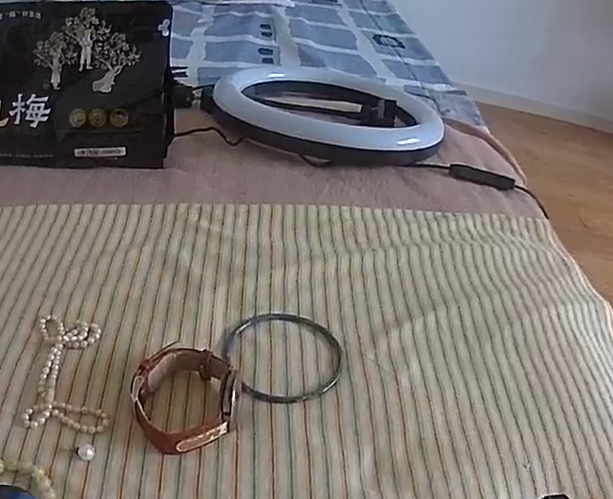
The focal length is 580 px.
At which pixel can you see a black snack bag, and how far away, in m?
[51, 96], 0.478 m

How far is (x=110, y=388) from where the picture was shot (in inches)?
11.97

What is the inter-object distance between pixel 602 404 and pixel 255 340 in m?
0.23

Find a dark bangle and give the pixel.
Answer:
(283, 357)

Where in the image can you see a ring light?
(329, 115)

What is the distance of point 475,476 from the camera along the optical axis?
29.0 centimetres

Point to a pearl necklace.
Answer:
[52, 375]

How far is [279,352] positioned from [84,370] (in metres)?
0.12

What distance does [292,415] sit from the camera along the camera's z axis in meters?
0.31

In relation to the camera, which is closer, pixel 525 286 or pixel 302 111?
pixel 525 286

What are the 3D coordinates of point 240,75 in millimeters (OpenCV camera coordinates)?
(-75, -204, 658)

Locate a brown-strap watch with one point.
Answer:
(187, 399)

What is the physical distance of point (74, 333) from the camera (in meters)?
0.33

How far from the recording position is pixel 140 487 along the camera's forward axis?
0.26 meters

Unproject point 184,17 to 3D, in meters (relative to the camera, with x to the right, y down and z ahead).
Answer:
(-0.228, -0.452, 1.050)

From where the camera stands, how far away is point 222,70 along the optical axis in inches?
30.54

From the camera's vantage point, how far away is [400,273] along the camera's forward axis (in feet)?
1.38

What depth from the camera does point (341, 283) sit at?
403mm

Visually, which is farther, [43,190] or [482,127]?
[482,127]

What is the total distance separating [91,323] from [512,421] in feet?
0.87

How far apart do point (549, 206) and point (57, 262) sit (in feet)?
3.94

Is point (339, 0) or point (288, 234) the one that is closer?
point (288, 234)
